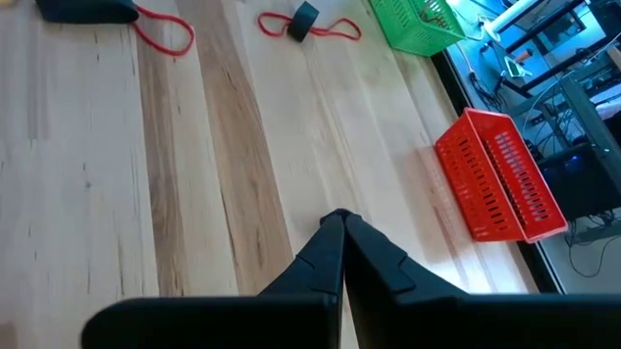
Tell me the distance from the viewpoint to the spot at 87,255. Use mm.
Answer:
165
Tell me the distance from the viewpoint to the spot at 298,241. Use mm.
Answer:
234
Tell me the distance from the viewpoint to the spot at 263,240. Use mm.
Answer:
220
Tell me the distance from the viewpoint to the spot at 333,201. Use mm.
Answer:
266
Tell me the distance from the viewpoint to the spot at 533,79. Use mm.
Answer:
2916
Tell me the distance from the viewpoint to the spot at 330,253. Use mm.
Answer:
74
